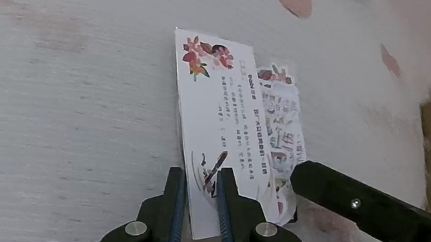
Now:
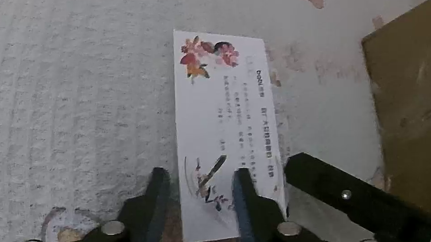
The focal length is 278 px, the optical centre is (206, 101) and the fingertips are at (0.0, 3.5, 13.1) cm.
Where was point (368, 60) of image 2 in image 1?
[423, 121]
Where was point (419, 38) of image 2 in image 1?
out of view
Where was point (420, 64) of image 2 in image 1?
out of view
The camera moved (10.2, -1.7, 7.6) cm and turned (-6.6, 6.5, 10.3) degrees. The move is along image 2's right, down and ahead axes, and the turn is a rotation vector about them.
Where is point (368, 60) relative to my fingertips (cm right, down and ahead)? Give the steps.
Match in image 1: (423, 121)
Lens distortion: too large to triangulate
Estimated depth ≈ 29.0 cm
Right of the camera ≈ 19.4 cm
Down from the camera ≈ -5.0 cm
From the fingertips = (right, down, depth) - fingertips = (19.4, -5.0, 29.0) - (0.0, 3.5, 13.1) = (19.4, -8.5, 15.9) cm
Between the fingers? no
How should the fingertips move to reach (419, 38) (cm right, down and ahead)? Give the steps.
Match in image 1: out of view, so can't triangulate
Estimated depth ≈ 22.6 cm
Right of the camera ≈ 22.6 cm
Down from the camera ≈ -6.7 cm
From the fingertips = (right, down, depth) - fingertips = (22.6, -6.7, 22.6) - (0.0, 3.5, 13.1) = (22.6, -10.2, 9.5) cm
Between the fingers? no
